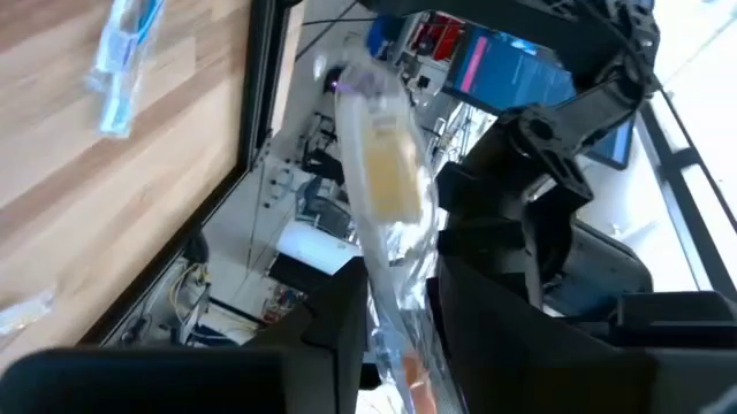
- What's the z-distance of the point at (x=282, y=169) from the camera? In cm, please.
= 475.4
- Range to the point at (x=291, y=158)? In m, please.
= 4.943
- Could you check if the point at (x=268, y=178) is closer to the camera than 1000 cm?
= Yes
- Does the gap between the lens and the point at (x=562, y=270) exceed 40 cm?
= No
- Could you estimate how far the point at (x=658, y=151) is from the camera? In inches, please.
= 78.8
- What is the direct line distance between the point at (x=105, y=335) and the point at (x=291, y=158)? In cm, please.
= 466.0
